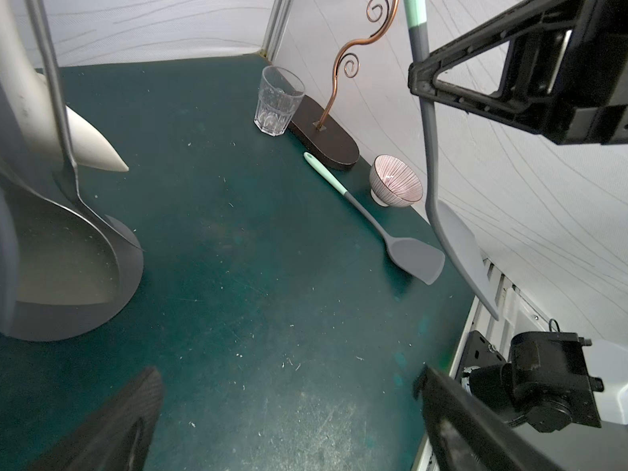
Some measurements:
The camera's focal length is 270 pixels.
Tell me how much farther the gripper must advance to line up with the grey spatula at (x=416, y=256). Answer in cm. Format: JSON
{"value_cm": 33.4}
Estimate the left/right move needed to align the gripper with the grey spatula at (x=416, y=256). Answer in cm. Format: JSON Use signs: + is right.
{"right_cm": 21.8}
